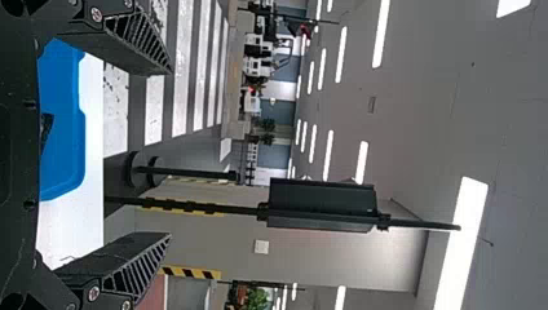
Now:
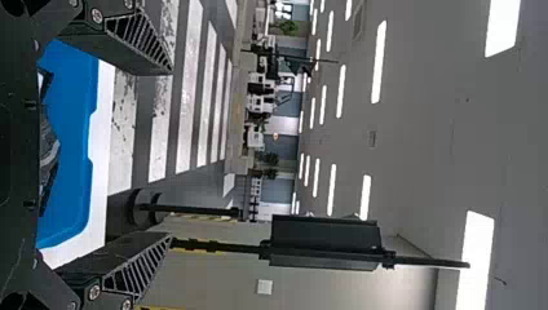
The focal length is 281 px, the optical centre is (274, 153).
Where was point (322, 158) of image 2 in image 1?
[319, 124]
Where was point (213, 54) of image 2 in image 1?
[209, 13]
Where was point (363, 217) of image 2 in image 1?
[359, 181]
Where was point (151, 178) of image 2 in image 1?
[148, 141]
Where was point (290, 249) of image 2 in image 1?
[287, 211]
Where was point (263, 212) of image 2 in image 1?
[259, 177]
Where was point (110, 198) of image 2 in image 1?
[106, 160]
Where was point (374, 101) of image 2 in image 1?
[375, 65]
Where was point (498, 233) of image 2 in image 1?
[490, 198]
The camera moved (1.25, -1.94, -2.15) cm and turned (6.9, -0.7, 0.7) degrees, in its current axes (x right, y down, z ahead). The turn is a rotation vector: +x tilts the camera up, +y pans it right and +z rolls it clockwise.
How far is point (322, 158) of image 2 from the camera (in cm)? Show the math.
In image 1: (319, 124)
Lens distortion: small
Without the rotation = (319, 124) rotated by (-6.9, 0.7, -0.7) degrees = (322, 157)
Disparity in y = 157 - 158 = -1 px, too small to triangulate
Depth by eye: about 807.9 cm
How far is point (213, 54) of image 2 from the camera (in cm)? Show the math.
In image 1: (209, 13)
Lens distortion: small
Without the rotation = (209, 13) rotated by (-6.9, 0.7, -0.7) degrees = (214, 54)
Disparity in x = 214 - 213 = 1 px, too small to triangulate
Depth by eye: about 465.2 cm
